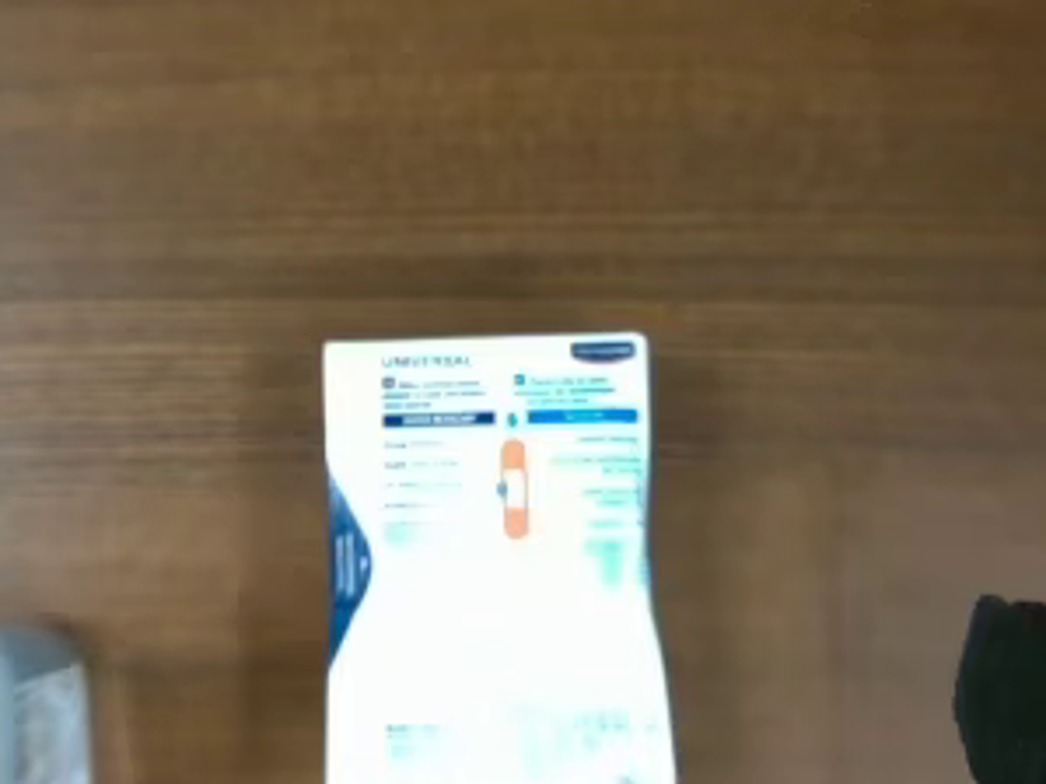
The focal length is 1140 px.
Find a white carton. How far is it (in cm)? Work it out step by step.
Pixel: (498, 656)
Edge pixels: (334, 576), (645, 567)
Size in pixels = √((645 − 334)² + (576 − 567)²) = 311 px
Physical size ≈ 7.3 cm
Depth = focal length × physical size ÷ size in pixels = 1140 × 7.3 ÷ 311 = 26.8 cm
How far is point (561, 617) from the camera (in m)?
0.263
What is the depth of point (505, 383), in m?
0.278
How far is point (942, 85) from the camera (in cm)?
34.6
